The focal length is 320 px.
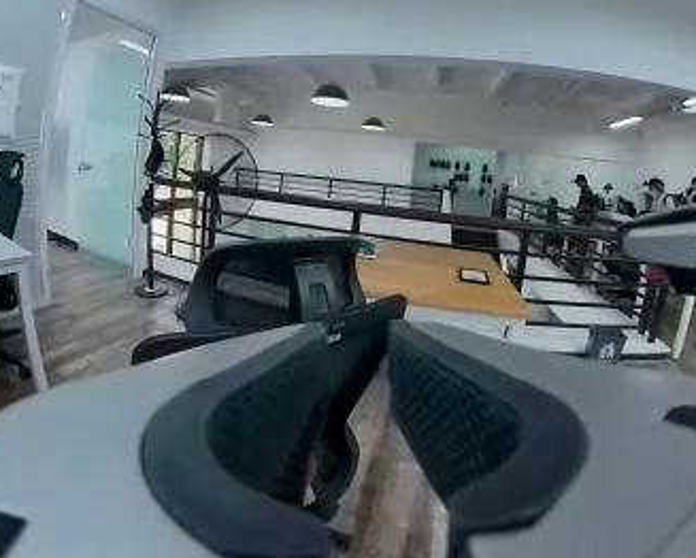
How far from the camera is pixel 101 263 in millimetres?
3004

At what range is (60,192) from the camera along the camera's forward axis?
2899mm

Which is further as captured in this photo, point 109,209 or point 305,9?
point 109,209

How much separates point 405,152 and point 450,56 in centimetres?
434.7

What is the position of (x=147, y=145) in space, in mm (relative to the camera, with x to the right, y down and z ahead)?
(-1868, -1108, 2500)

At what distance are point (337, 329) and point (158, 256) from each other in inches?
131.28

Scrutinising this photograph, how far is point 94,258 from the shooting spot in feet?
9.884

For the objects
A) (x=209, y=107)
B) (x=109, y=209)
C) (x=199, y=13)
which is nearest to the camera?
(x=199, y=13)

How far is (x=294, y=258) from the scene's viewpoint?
509 mm

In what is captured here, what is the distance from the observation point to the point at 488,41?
1.774m

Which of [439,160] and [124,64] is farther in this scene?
[439,160]

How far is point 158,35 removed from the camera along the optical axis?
211.9cm

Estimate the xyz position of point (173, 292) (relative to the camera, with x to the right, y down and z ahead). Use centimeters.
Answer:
(-159.6, 19.3, 285.1)

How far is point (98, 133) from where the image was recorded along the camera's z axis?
2.558 metres

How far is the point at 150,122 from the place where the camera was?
2.303 metres

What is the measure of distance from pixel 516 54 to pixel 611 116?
4.915 m

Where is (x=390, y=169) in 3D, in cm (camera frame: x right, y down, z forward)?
(88.3, -222.2, 627.4)

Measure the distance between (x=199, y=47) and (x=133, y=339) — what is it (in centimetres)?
252.3

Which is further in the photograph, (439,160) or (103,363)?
(439,160)

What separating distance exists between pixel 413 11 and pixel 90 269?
3.871 m

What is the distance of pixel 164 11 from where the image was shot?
203.5cm

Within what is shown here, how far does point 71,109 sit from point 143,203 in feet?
5.488

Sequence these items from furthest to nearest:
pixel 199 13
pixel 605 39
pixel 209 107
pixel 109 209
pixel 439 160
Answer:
pixel 439 160 → pixel 209 107 → pixel 109 209 → pixel 199 13 → pixel 605 39
